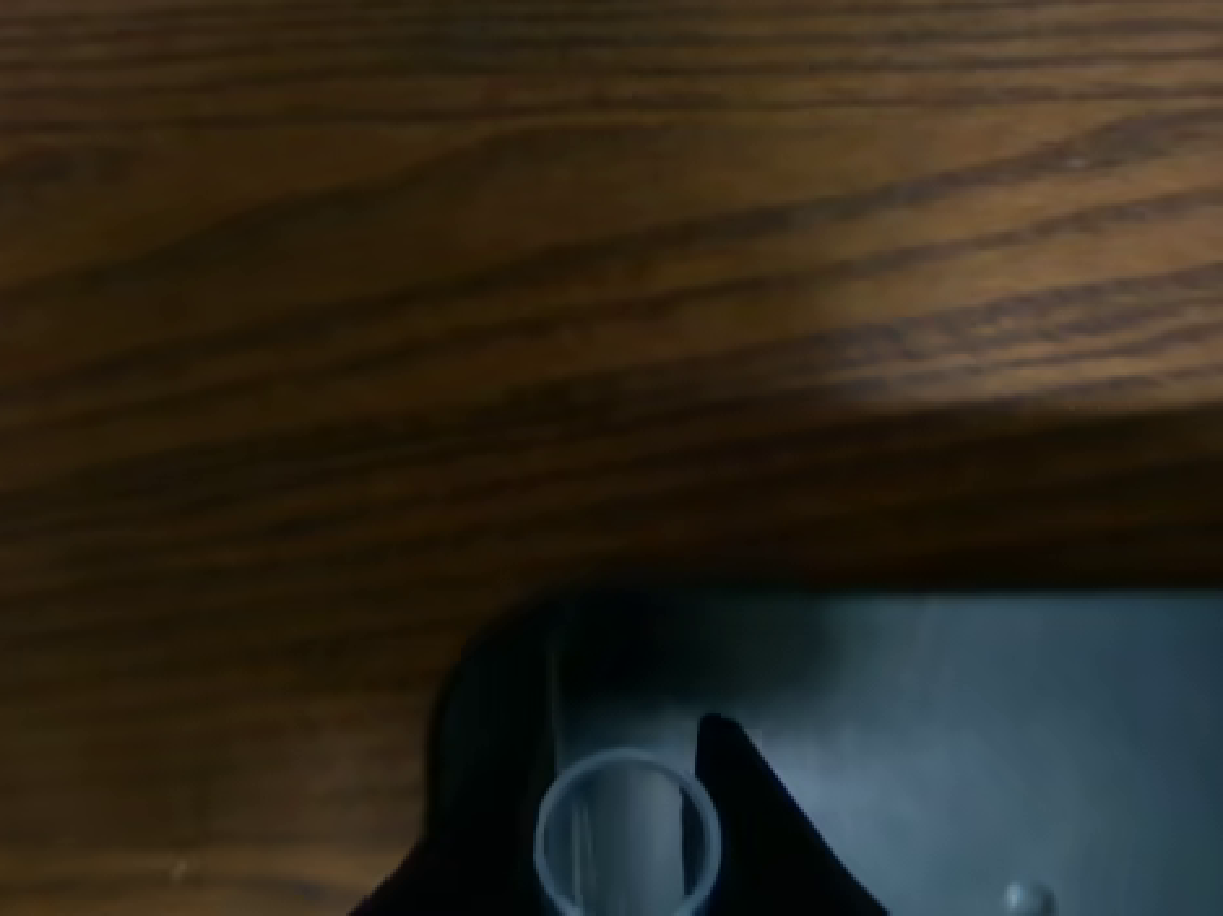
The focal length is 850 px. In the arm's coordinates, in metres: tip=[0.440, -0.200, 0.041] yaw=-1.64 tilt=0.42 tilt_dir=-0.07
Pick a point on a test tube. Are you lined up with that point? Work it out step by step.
Test tube: pixel (625, 841)
Spot straight below the gripper: (627, 654)
Error right in the image ≈ 0.001 m
Error up in the image ≈ -0.029 m
Image right, in the arm's axes = (cos(yaw), sin(yaw)) = (cos(-1.64), sin(-1.64)) = (-0.069, -0.998)
Image up, in the arm's axes = (-sin(yaw), cos(yaw)) = (0.998, -0.069)
Move = error right × image right + error up × image up = 0.001 × (-0.069, -0.998) + (-0.029) × (0.998, -0.069) = (-0.029, 0.001) m
Goal = tip + move = (0.440, -0.200) + (-0.029, 0.001) = (0.411, -0.199) m
Length of the move = √((-0.029)² + 0.001²) = 0.029 m
Lined up (within 0.02 m)? 0.029 ≥ 0.02, so no
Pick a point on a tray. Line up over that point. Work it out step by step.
Tray: pixel (1159, 735)
Spot straight below the gripper: (627, 654)
Error right in the image ≈ 0.090 m
Error up in the image ≈ -0.011 m
Image right, in the arm's axes = (cos(yaw), sin(yaw)) = (cos(-1.64), sin(-1.64)) = (-0.069, -0.998)
Image up, in the arm's axes = (-sin(yaw), cos(yaw)) = (0.998, -0.069)
Move = error right × image right + error up × image up = 0.090 × (-0.069, -0.998) + (-0.011) × (0.998, -0.069) = (-0.017, -0.089) m
Goal = tip + move = (0.440, -0.200) + (-0.017, -0.089) = (0.423, -0.289) m
Length of the move = √((-0.017)² + (-0.089)²) = 0.091 m
Already lined up (within 0.02 m)? 0.091 ≥ 0.02, so no
